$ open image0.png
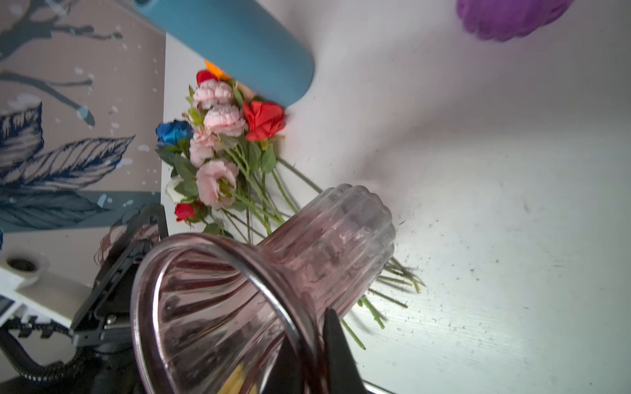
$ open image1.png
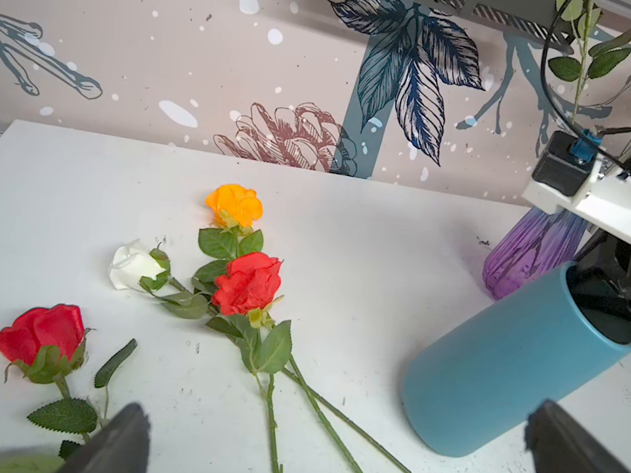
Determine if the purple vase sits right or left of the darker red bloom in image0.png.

Right.

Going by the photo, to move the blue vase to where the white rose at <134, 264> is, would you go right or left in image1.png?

Left.

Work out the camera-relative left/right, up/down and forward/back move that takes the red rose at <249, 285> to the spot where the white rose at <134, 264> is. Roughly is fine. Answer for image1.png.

12cm to the left, then 2cm up, then 1cm forward.

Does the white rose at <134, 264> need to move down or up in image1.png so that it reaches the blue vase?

Down.

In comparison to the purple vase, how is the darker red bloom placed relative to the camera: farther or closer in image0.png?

Farther.

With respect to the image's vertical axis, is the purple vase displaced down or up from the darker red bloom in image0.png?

Up.

